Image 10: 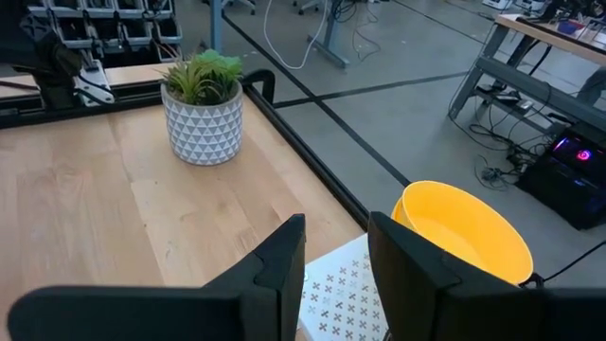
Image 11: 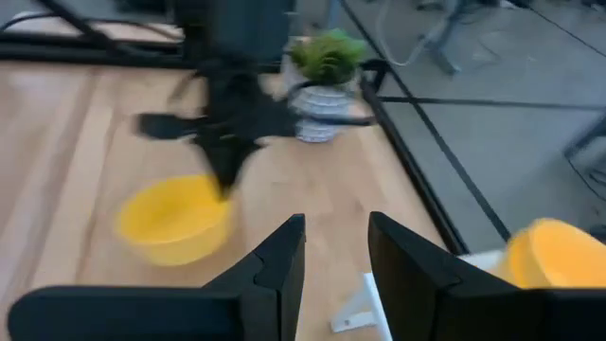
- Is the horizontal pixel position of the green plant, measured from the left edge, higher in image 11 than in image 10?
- yes
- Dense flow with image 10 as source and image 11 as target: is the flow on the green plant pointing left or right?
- right
